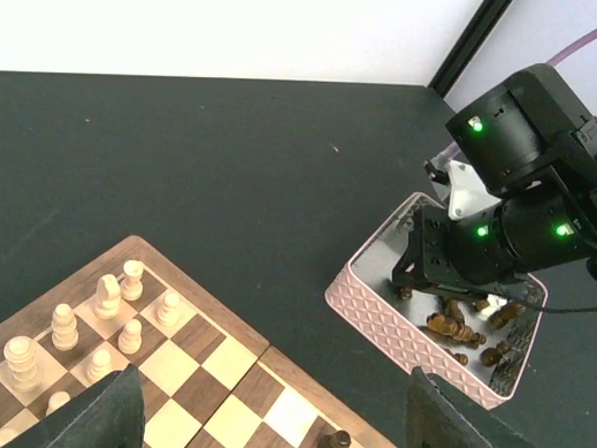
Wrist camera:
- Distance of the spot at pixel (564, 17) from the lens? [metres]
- Approximately 0.694 metres
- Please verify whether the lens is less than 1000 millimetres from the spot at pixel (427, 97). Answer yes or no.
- Yes
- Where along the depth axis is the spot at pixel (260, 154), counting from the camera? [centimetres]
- Approximately 52.9 centimetres
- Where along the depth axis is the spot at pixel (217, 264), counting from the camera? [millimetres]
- Approximately 404 millimetres
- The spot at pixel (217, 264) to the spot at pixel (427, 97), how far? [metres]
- Approximately 0.558 metres
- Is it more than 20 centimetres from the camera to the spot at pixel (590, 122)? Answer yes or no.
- Yes
